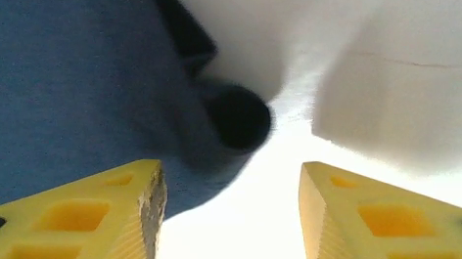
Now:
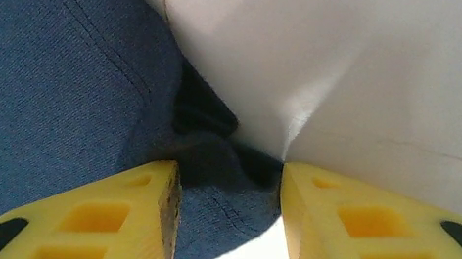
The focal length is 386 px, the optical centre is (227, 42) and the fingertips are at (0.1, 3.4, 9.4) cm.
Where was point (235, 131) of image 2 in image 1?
[216, 56]
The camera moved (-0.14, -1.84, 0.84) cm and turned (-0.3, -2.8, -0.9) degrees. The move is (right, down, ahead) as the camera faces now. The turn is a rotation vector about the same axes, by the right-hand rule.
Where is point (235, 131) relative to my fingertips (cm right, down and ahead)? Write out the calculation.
Match in image 1: (216, 56)
Lens distortion: small
Without the rotation = (216, 56) rotated by (0.3, 2.8, 0.9) degrees = (235, 54)
Shift in y = 54 − 131 = -77 px
Pixels from centre = 54 − 42 = 12 px
Depth = (focal length × move down − pixels from centre × move ahead) / shift = (386 × (-1.84) − 12 × 0.84) / (-77) = (-710.24 − 10.08) / (-77) = -720.32 / (-77) = 9.4 cm
Right of the camera = (x − centre x) × depth / focal length = (235 − 227) × 9.4 / 386 = 0.2 cm
Down from the camera = (y − centre y) × depth / focal length = (131 − 42) × 9.4 / 386 = 2.2 cm
From the fingertips = (right, down, depth) − fingertips = (0.2, 2.2, 9.4) − (0.1, 3.4, 9.4) = (0.1, -1.2, 0.0) cm
Would closing now pinch that exact spot? maybe
